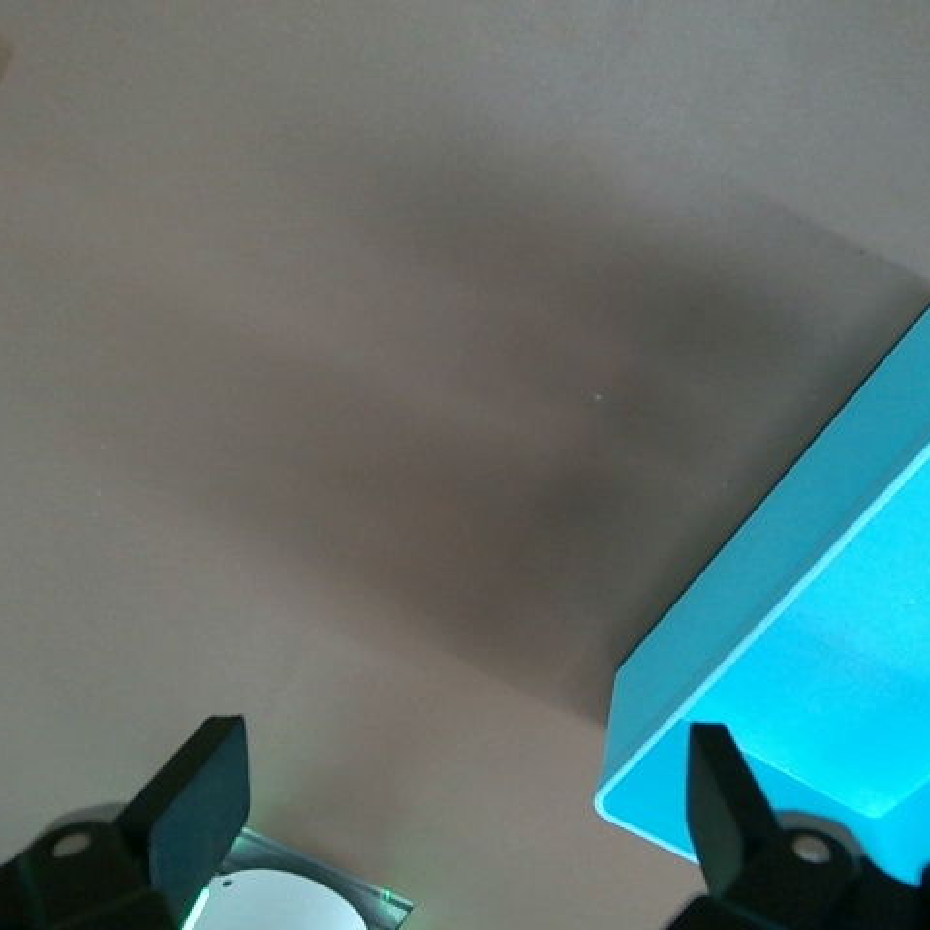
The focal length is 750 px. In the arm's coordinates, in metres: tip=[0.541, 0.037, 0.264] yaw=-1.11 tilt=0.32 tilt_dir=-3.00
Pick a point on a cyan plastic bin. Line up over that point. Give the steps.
Cyan plastic bin: at (909, 638)
Where the gripper would land: (550, 374)
Error right in the image: about 0.220 m
Error up in the image: about -0.159 m
Image right, in the arm's axes = (cos(yaw), sin(yaw)) = (cos(-1.11), sin(-1.11)) = (0.445, -0.896)
Image up, in the arm's axes = (-sin(yaw), cos(yaw)) = (0.896, 0.445)
Move = error right * image right + error up * image up = 0.220 * (0.445, -0.896) + (-0.159) * (0.896, 0.445) = (-0.045, -0.268) m
Goal = tip + move = (0.541, 0.037) + (-0.045, -0.268) = (0.496, -0.231) m
Distance to move = sqrt((-0.045)^2 + (-0.268)^2) = 0.272 m
Lined up to begin with (within 0.02 m)? 0.272 >= 0.02, so no
